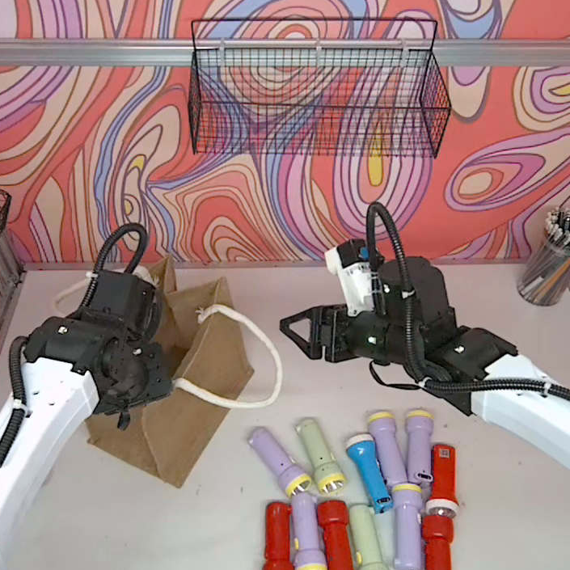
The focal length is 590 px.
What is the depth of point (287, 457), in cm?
92.7
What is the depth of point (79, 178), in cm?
110.4
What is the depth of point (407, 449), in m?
0.948
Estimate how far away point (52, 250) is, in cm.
123.5
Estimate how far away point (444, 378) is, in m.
0.599
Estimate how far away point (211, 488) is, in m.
0.922
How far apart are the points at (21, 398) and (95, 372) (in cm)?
7.0
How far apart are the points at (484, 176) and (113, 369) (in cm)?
83.4
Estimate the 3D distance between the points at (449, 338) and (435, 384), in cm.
6.9
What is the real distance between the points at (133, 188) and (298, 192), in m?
0.314
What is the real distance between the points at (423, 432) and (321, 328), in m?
0.347
